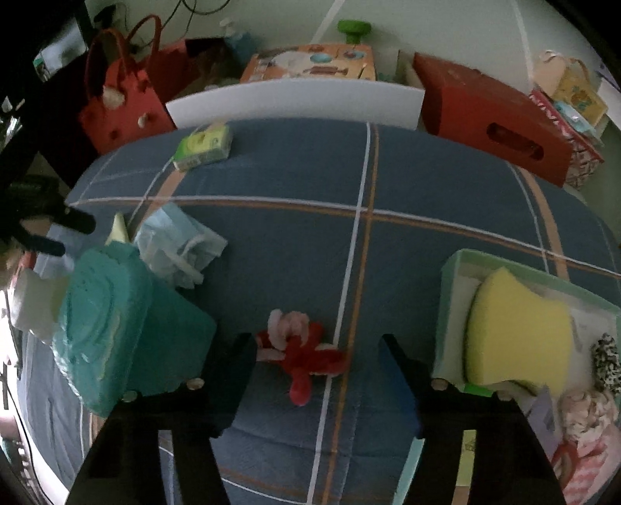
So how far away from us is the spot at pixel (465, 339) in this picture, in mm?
130 millimeters
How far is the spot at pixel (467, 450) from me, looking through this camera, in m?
0.09 meters
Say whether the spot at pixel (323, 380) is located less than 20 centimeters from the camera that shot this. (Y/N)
Y
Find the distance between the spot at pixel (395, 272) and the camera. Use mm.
162 millimeters
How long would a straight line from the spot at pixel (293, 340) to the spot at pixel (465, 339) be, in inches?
4 inches
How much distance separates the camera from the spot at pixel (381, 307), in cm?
15 centimeters
